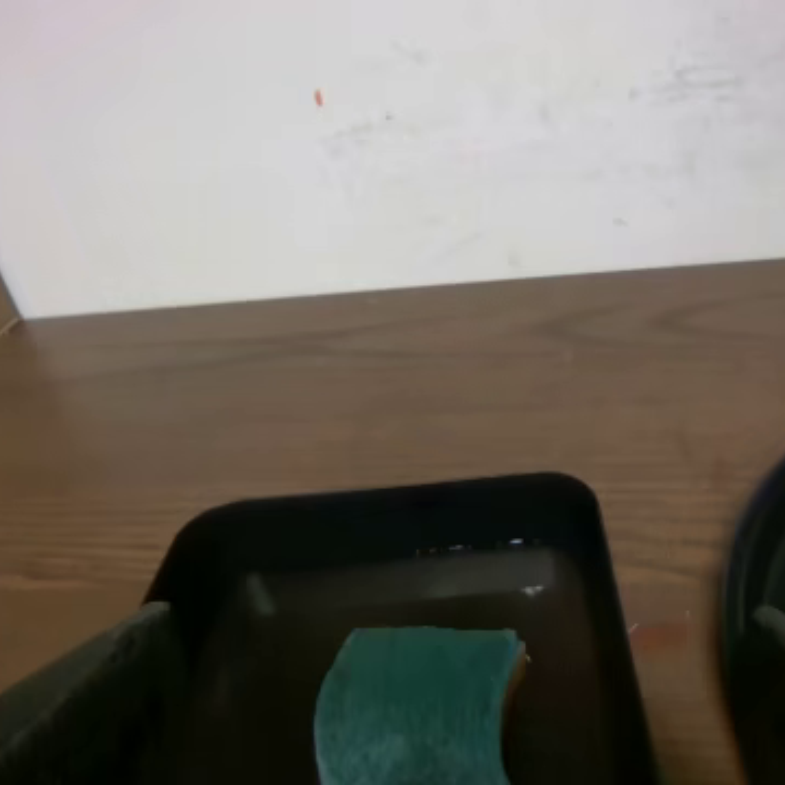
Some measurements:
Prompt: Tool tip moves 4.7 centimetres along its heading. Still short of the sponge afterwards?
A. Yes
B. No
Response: A

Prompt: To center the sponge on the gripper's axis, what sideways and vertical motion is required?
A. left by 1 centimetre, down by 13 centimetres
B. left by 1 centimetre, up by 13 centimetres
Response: A

